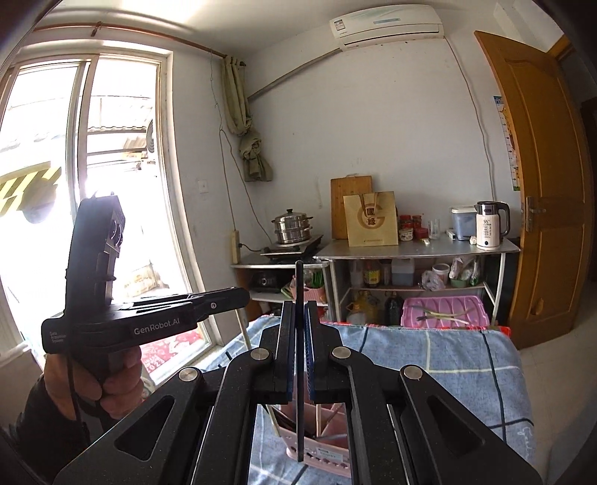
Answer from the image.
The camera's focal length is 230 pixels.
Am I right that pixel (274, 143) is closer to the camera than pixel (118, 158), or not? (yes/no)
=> Yes.
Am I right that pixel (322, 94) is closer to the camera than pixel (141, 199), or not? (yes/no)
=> Yes.
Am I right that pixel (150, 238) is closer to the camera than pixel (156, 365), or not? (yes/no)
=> No.
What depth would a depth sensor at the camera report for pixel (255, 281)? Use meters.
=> 1.70
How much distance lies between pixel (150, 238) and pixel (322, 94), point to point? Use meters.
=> 3.34
